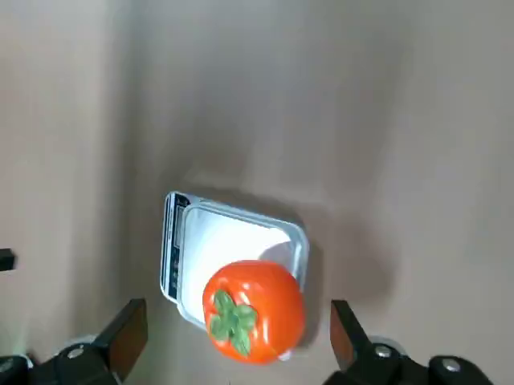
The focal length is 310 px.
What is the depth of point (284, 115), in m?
0.304
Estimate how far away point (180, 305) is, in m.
0.359
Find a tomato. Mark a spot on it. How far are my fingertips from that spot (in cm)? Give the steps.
Where the fingertips would meet: at (241, 302), depth ~ 15.6 cm
Tomato: at (254, 313), depth ~ 22.4 cm
Forward = object depth - fingertip depth = 22.4 - 15.6 = 6.8 cm
Right of the fingertips ~ 0.6 cm
Down from the fingertips ~ 3.2 cm
Total distance = sqrt(forward**2 + right**2 + down**2) = sqrt(6.8**2 + 0.6**2 + 3.2**2) = 7.5 cm
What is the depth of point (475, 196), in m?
0.225
